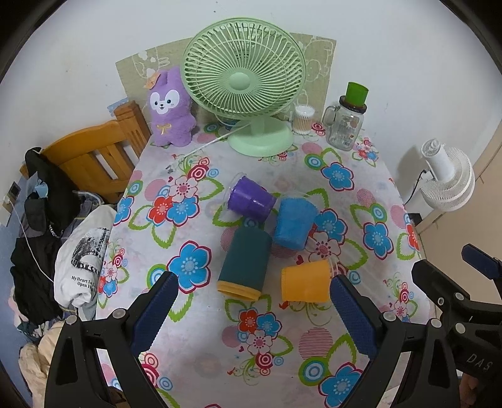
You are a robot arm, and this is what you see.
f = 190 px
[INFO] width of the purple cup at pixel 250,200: 8.0 cm.
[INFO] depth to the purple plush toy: 43.0 cm.
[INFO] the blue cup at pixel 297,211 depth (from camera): 30.8 cm.
